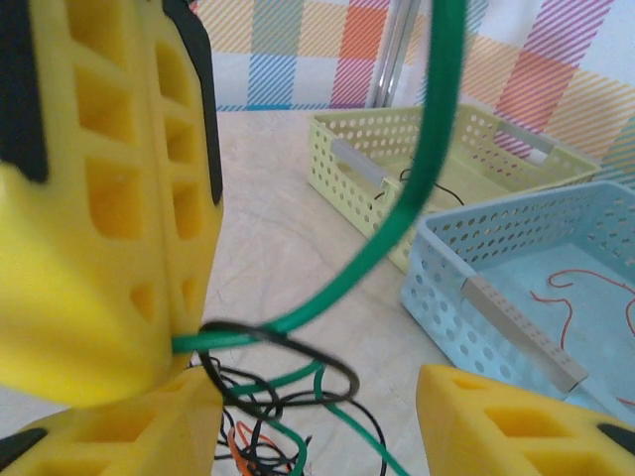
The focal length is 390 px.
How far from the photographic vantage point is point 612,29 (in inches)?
17.95

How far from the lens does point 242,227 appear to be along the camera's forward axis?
39.0cm

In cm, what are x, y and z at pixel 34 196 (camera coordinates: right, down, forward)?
(-2.8, -0.4, 3.9)

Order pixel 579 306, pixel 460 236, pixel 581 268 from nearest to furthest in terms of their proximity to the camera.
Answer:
1. pixel 460 236
2. pixel 579 306
3. pixel 581 268

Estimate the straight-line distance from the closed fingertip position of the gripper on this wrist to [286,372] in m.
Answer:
0.18

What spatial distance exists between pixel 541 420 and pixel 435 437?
0.069 ft

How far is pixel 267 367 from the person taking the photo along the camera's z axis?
268 millimetres

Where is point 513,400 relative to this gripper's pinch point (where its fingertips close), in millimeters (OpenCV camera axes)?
(36, -5, -21)

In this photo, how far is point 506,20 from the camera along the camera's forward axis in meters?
0.56

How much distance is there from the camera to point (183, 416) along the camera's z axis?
0.07 meters

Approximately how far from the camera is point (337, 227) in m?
0.41

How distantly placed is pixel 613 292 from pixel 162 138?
1.551 feet

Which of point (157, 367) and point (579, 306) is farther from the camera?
point (579, 306)

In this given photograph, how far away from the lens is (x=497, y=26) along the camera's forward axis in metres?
0.58

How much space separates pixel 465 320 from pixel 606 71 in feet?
1.36

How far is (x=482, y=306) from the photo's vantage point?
237 millimetres

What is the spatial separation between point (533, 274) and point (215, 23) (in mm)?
562

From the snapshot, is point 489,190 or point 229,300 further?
point 489,190

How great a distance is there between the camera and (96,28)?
0.05 meters

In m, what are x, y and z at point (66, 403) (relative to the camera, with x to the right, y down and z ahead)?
(-0.036, 0.024, 0.057)

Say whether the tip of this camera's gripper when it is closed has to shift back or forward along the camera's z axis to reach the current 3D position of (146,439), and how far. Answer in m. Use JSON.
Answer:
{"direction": "back", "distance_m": 0.031}

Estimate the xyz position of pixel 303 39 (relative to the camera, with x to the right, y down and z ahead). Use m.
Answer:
(-0.017, -0.349, 0.675)

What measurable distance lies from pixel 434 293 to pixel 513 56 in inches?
18.08

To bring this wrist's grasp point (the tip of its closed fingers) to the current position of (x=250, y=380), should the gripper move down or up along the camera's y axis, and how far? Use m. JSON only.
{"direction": "down", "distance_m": 0.058}

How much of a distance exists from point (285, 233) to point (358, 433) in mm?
206

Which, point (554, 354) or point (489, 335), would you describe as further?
point (489, 335)

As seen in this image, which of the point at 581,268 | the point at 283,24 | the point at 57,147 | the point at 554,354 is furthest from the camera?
the point at 283,24
